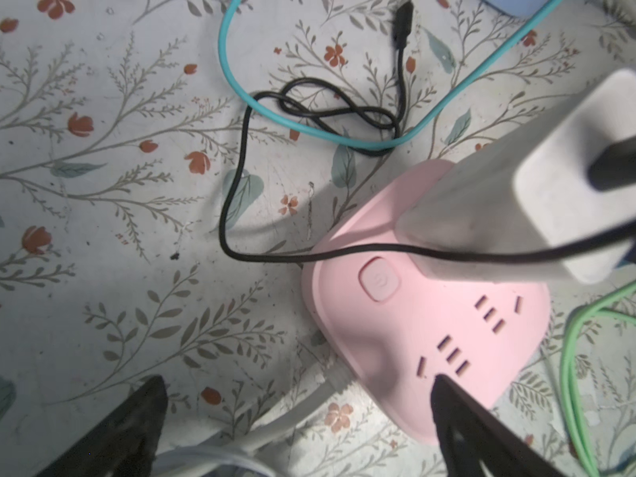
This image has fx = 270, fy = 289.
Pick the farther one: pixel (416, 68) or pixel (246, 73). pixel (416, 68)
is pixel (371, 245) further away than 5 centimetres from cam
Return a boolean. true
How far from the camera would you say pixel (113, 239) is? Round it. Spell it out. twelve centimetres
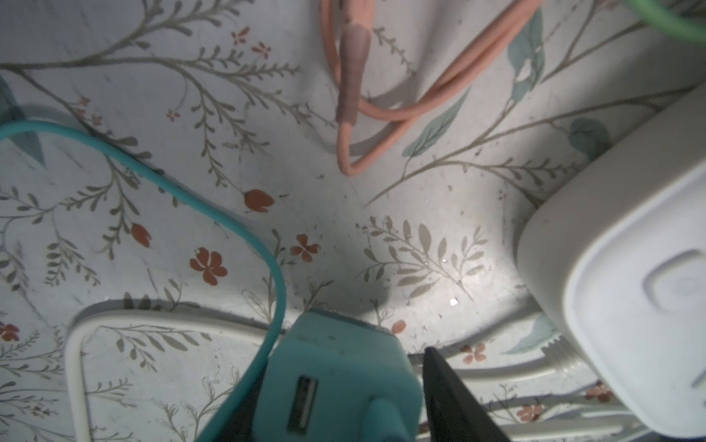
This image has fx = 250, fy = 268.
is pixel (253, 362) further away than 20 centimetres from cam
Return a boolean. false
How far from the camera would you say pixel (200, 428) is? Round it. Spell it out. fifteen centimetres
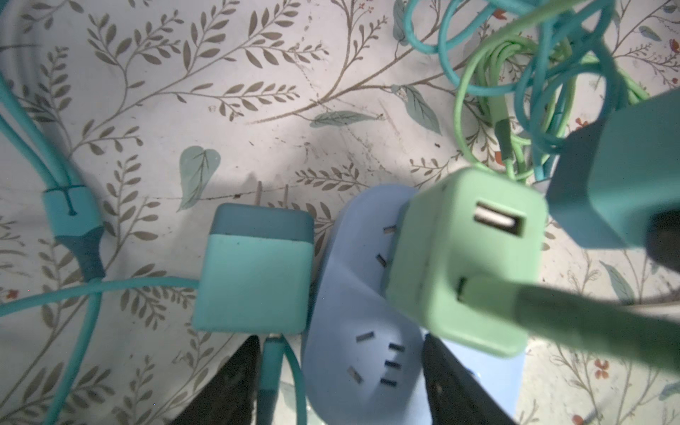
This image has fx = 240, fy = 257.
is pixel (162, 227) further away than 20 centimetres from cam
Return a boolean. false
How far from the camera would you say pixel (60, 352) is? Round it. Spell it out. ten centimetres
